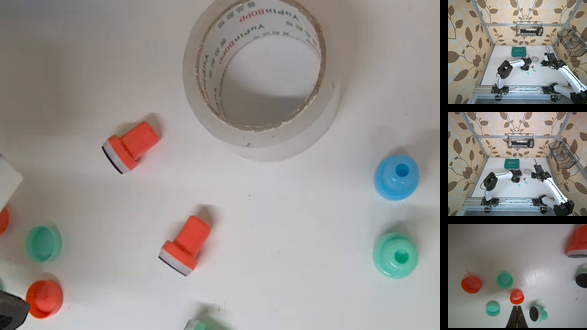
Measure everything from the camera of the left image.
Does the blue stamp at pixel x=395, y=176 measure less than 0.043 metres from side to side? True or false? true
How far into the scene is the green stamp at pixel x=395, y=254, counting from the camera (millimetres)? 244 millimetres, roughly.
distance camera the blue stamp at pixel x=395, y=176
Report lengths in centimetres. Close to 24.0 centimetres.
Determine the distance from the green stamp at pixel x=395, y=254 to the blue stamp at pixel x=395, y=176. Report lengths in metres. It's about 0.043 metres.
